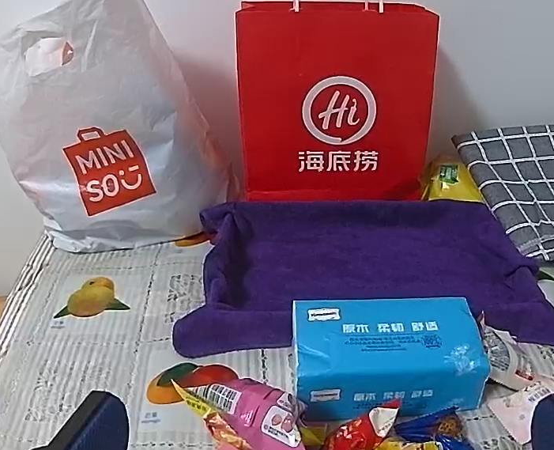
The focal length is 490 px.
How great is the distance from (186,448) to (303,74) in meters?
0.392

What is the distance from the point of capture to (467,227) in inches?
22.68

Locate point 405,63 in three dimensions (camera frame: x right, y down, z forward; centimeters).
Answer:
(14.1, -18.4, 51.5)

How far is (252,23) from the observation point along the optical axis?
488mm

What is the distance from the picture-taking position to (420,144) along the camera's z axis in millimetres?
568

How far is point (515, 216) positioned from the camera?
55.1cm

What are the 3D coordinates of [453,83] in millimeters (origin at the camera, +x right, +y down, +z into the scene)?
(254, -212, 661)

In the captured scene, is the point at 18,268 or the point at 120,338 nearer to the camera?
the point at 120,338

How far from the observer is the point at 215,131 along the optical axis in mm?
681

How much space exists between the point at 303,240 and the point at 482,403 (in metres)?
0.291

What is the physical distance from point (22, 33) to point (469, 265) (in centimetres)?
55.1

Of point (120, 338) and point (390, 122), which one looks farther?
point (390, 122)

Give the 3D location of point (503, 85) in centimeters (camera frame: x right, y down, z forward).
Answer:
(33.7, -21.9, 66.2)

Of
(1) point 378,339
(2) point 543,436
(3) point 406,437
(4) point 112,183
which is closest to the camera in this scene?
(2) point 543,436

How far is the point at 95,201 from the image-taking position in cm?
54.0

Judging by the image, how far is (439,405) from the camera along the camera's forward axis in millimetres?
360

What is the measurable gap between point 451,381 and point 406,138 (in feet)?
1.027

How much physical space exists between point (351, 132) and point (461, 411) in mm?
334

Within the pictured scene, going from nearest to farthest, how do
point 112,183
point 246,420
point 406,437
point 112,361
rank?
point 246,420
point 406,437
point 112,361
point 112,183

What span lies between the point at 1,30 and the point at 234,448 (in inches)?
25.09

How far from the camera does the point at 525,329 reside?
0.424 meters

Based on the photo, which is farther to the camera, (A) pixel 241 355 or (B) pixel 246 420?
(A) pixel 241 355

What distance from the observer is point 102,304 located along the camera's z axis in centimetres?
50.0
